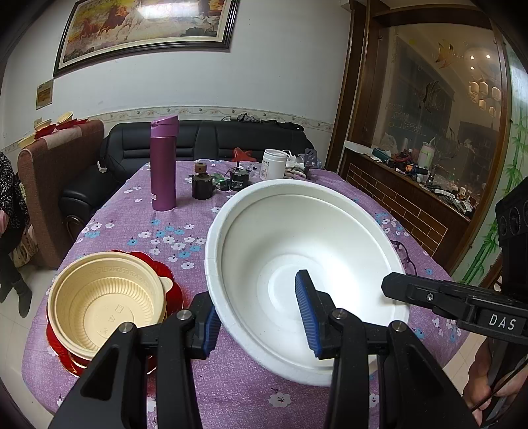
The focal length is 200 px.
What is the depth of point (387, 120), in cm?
128.5
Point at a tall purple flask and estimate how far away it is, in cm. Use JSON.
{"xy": [164, 130], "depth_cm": 36.5}
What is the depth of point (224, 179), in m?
0.59
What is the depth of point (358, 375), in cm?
4.5
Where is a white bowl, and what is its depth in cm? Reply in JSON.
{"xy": [277, 228], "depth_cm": 16.4}
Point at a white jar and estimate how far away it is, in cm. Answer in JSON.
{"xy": [274, 160], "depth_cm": 65.5}
